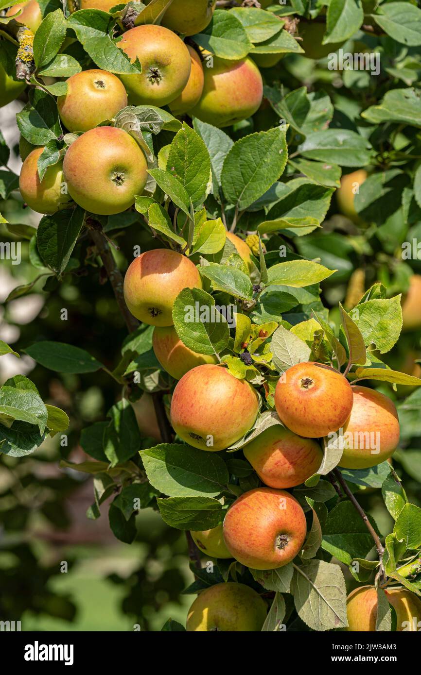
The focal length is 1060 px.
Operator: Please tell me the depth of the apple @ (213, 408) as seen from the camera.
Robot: 80.2 cm
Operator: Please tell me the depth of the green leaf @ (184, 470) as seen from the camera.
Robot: 85.4 cm
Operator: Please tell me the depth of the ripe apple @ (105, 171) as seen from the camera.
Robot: 83.8 cm
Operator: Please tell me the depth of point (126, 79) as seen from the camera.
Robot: 90.8 cm
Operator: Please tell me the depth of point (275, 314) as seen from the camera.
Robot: 90.1 cm
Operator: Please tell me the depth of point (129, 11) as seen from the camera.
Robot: 91.5 cm
